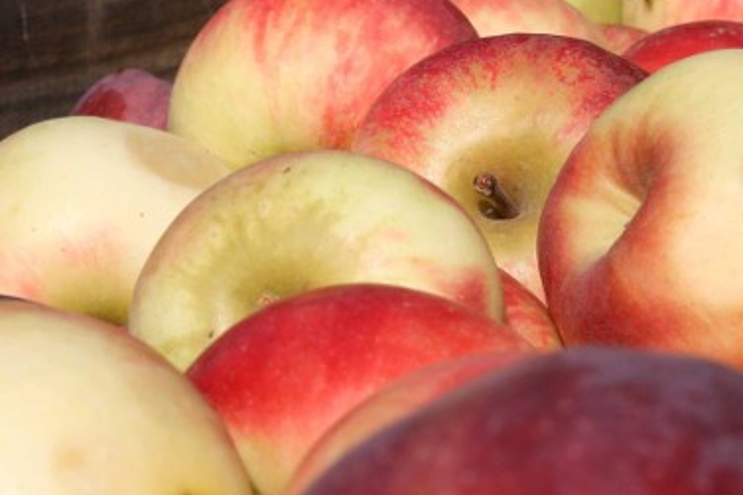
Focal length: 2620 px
the yellow-green apple at (x=724, y=219)–the deep red apple at (x=704, y=40) distance - 17 cm
